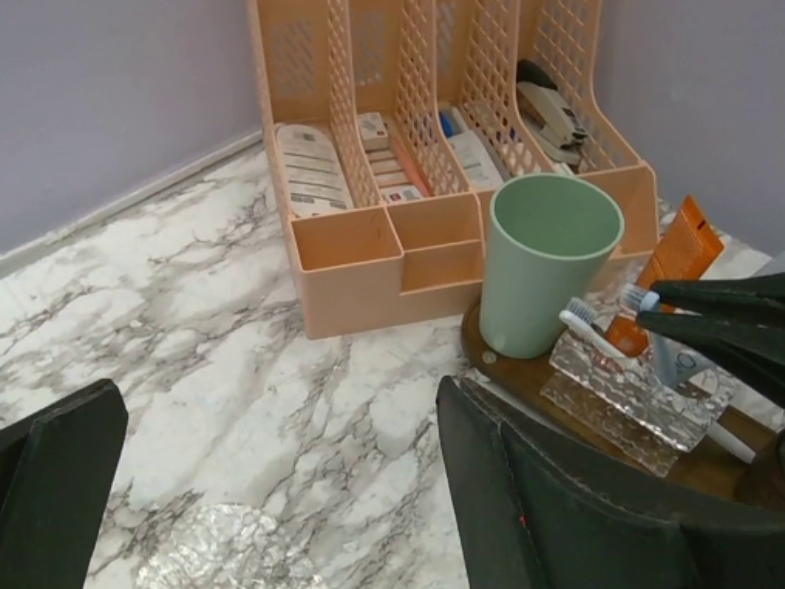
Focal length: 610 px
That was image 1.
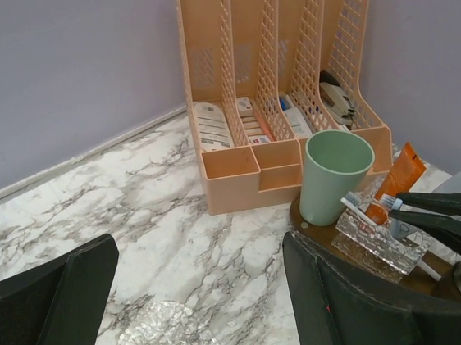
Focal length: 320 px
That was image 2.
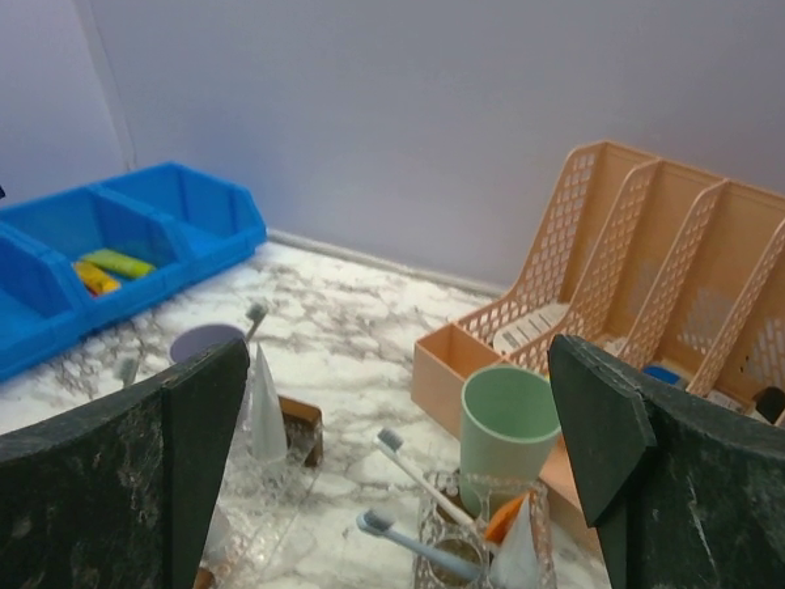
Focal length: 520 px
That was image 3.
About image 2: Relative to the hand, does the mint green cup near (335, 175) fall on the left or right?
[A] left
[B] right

[B]

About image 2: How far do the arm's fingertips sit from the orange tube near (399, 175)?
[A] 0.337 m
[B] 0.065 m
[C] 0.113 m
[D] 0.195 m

[A]

